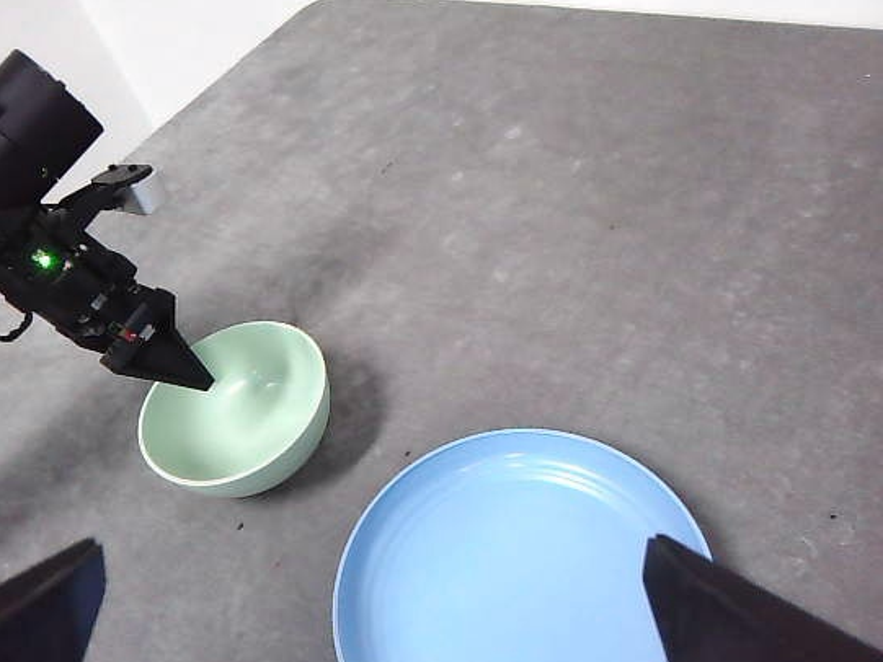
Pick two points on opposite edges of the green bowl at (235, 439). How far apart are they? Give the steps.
Actual size ≈ 13.4 cm
Edges: (173, 480), (312, 340)
Apparent size = √((312 - 173)² + (480 - 340)²) = 197 px
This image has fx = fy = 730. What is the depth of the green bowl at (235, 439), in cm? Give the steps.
Distance = focal length × actual size / apparent size = 730 × 13.4 / 197 = 49.7 cm
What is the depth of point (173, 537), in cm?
50.1
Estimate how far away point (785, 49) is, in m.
0.629
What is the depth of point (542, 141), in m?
0.651
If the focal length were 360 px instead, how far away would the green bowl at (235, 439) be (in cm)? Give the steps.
Distance = focal length × actual size / apparent size = 360 × 13.4 / 197 = 24.5 cm
